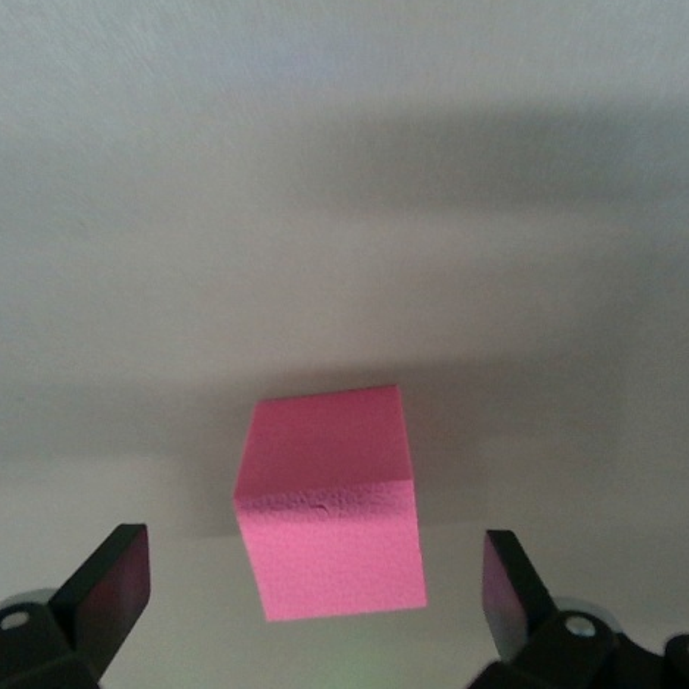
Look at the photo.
Q: To pick up the loose hot-pink foam cube, how wide is it across (mm)? Roughly is fine.
A: 58 millimeters
Q: Where along the depth axis is the loose hot-pink foam cube, counting from the camera (mm)? Roughly is fine.
A: 183 millimeters
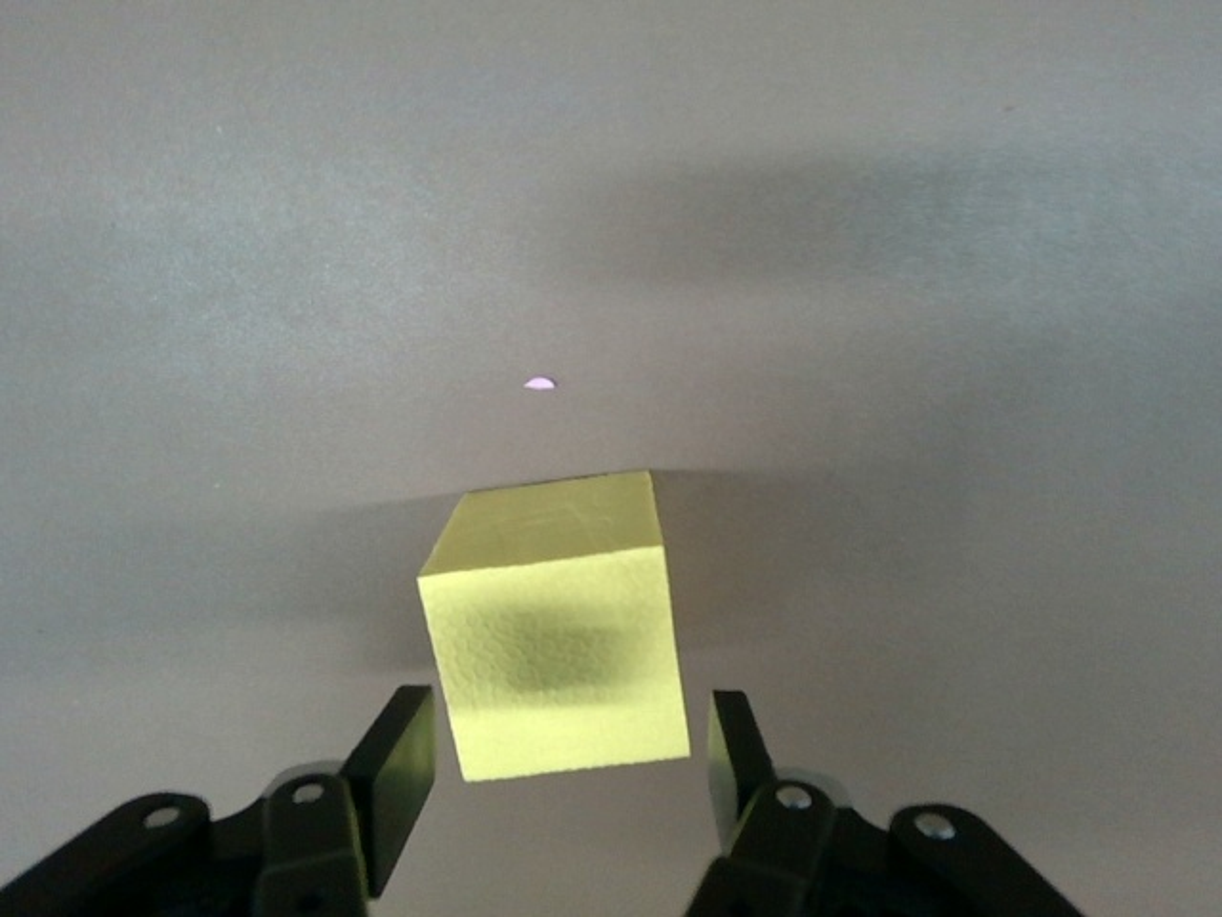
Q: To pick up the yellow block, how wide is it across (mm)? Roughly is fine.
A: 60 millimeters
Q: Where along the depth axis is the yellow block, counting from the camera (mm)? Roughly is fine.
A: 183 millimeters
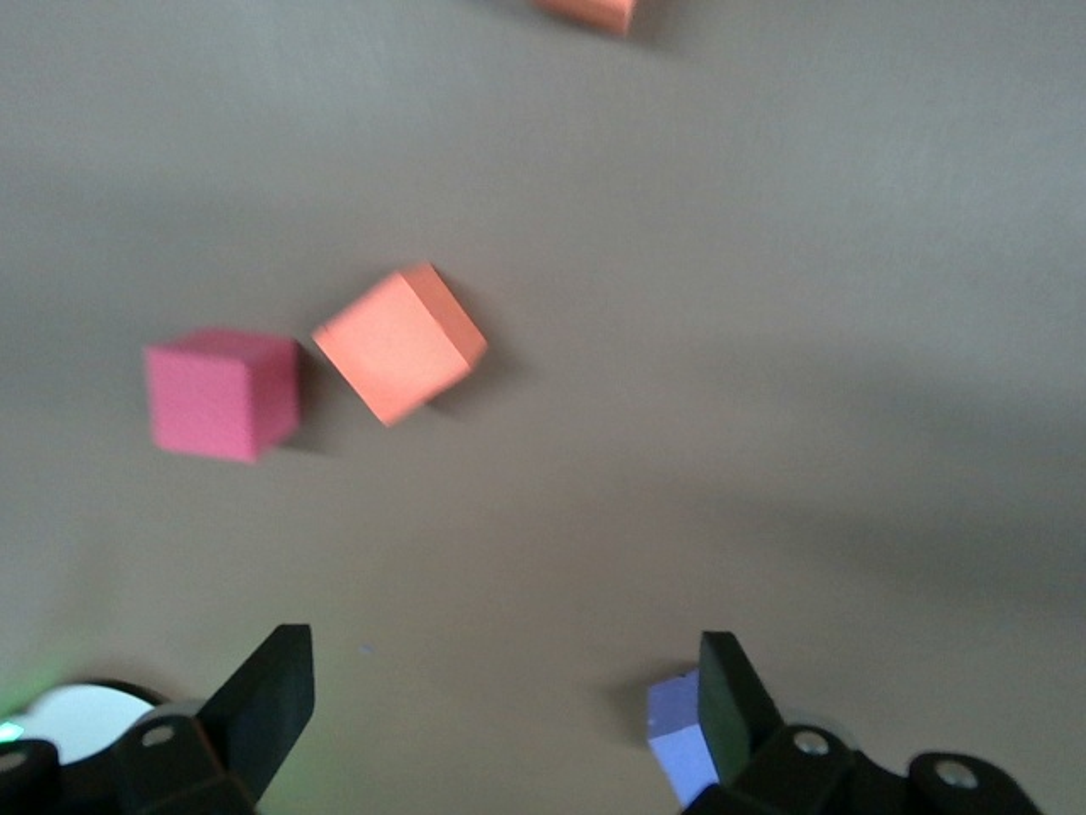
Q: To pick up the orange block, how wide is it across (mm)? Roughly is fine.
A: 76 millimeters
Q: Where along the depth axis is the orange block, counting from the camera (mm)? Roughly is fine.
A: 346 millimeters
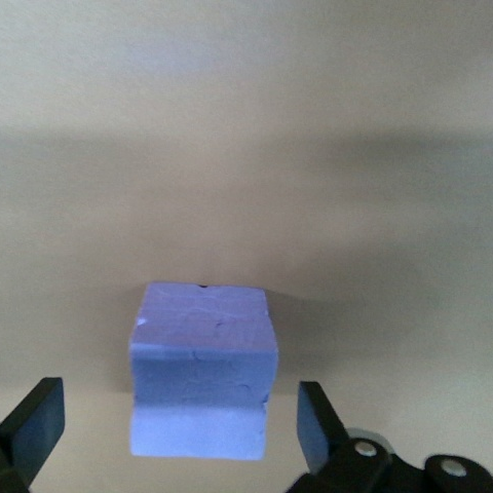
Q: To pick up the purple block, how wide is it across (mm)? Roughly is fine.
A: 57 millimeters
Q: Where along the depth axis is the purple block, counting from the camera (mm)? Roughly is fine.
A: 155 millimeters
